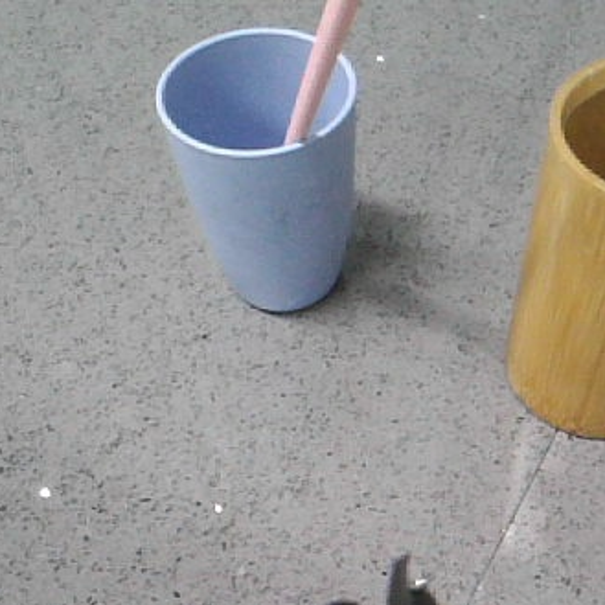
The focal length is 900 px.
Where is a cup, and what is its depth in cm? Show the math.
Location: (274, 203)
Endpoints: (179, 170), (352, 170)
Size in pixels = 352 − 179 = 173 px
Physical size ≈ 6.9 cm
Depth = focal length × physical size / size in pixels = 900 × 6.9 / 173 = 35.9 cm
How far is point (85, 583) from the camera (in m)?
0.357
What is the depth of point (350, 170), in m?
0.377
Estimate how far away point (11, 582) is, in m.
0.358
